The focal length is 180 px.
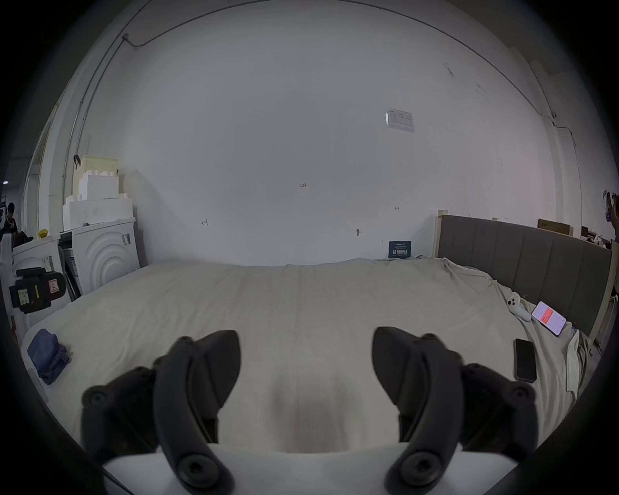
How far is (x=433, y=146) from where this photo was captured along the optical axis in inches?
39.69

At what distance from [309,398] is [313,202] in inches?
38.20

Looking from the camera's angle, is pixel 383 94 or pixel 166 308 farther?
pixel 383 94

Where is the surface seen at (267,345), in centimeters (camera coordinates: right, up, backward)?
(-10.2, -23.4, -39.2)

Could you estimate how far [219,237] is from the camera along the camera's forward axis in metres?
1.077

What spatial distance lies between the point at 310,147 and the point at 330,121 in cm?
22.7

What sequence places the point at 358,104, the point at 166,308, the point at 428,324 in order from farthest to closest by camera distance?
1. the point at 358,104
2. the point at 166,308
3. the point at 428,324

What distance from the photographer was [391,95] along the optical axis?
36.27 inches

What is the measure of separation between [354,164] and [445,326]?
3.195 ft

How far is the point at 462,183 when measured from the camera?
1.068 metres

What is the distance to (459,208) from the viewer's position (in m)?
1.108

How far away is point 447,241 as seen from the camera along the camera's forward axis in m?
0.945

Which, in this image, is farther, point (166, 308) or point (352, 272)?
point (352, 272)

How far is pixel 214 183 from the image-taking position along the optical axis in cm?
100.6

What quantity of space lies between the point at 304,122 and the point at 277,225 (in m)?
0.671

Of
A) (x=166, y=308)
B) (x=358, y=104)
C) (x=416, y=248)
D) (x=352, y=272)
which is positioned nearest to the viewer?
(x=166, y=308)

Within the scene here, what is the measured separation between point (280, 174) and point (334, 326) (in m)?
0.886

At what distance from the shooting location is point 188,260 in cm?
108.3

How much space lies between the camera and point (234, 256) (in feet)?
3.625

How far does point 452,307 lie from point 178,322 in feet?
2.893

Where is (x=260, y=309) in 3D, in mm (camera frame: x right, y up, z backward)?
(-157, -197, -556)

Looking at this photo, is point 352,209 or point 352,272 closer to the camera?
point 352,272

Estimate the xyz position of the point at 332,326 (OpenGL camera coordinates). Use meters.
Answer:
(0.064, -0.215, -0.474)
